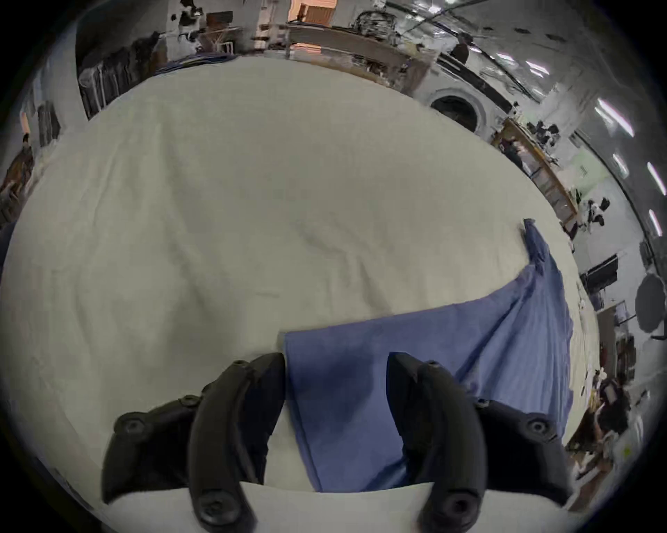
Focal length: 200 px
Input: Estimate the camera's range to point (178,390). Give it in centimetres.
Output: 9.8 centimetres
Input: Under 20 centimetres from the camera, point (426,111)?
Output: no
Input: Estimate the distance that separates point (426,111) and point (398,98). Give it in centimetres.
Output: 10.1 centimetres
